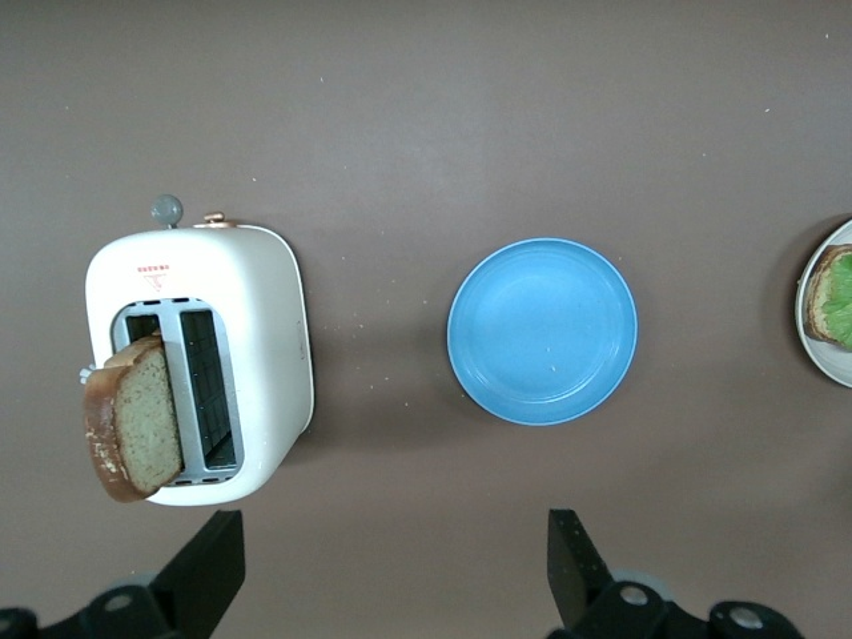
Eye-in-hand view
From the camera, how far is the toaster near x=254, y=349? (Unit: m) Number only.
0.403
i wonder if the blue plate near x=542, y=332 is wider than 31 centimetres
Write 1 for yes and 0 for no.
0
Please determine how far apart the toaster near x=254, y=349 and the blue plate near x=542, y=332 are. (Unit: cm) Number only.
29.8
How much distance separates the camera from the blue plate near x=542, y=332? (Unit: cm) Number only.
55.3
